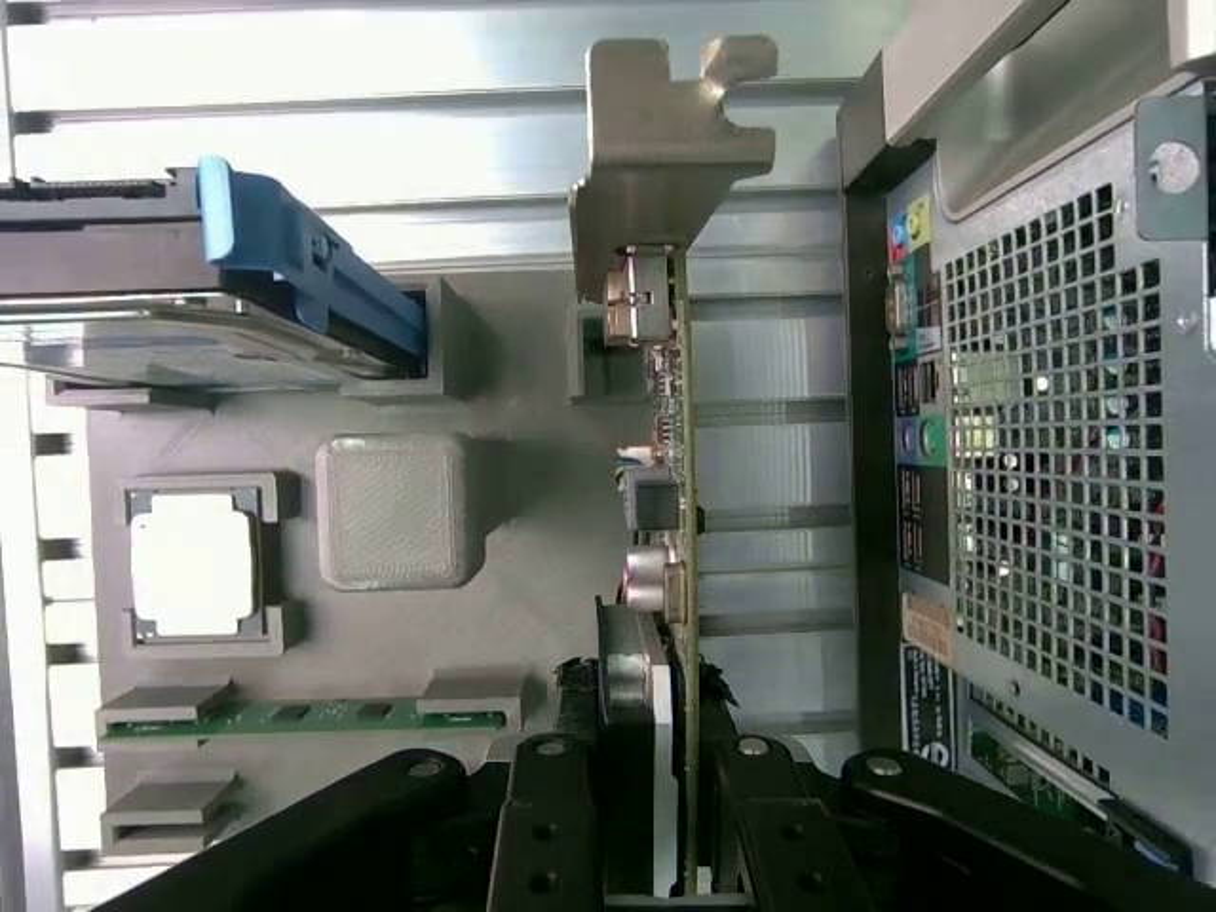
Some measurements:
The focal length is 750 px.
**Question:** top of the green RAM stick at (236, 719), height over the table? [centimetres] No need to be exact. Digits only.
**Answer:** 2

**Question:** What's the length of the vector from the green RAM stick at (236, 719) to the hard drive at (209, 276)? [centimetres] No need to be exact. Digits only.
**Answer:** 19

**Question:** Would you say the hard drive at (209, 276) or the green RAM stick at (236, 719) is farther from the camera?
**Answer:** green RAM stick

